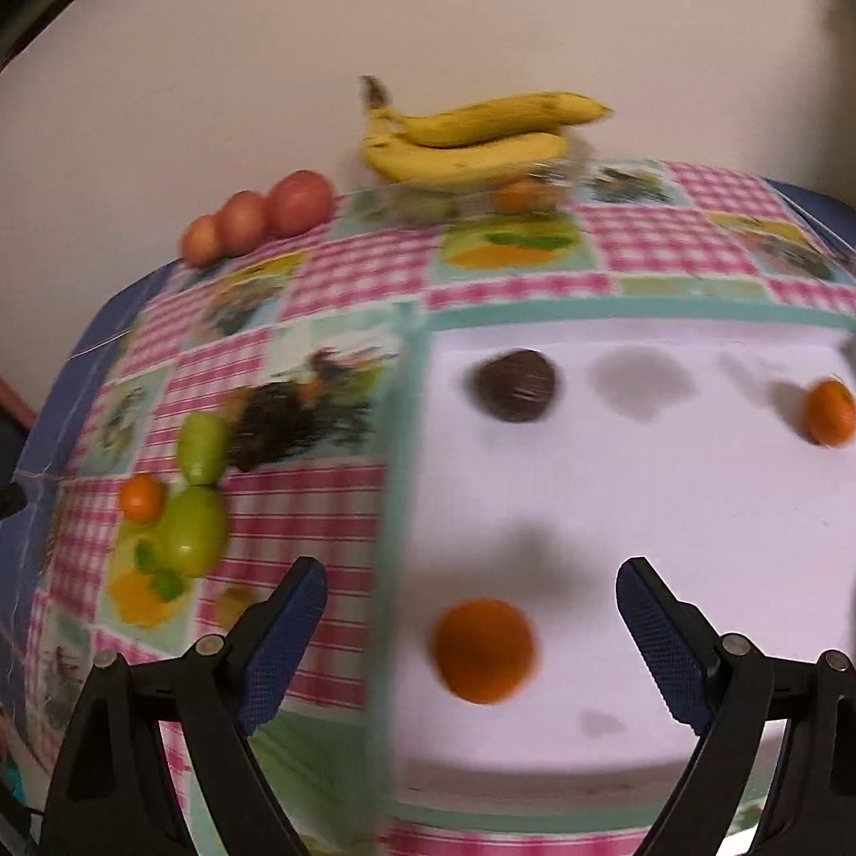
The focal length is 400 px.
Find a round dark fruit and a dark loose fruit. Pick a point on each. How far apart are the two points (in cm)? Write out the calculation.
Round dark fruit: pixel (515, 386), depth ~ 16.7 cm
Dark loose fruit: pixel (267, 428), depth ~ 19.2 cm
Offset across the image ~ 12.6 cm
Depth offset = 19.2 - 16.7 = 2.5 cm
Distance = sqrt(offset across the image**2 + depth offset**2) = sqrt(12.6**2 + 2.5**2) = 12.8 cm
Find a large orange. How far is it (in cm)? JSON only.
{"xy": [484, 649], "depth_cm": 11.4}
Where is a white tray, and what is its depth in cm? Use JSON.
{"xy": [636, 310], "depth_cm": 18.5}
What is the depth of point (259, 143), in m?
0.32
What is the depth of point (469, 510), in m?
0.17
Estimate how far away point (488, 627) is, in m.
0.12
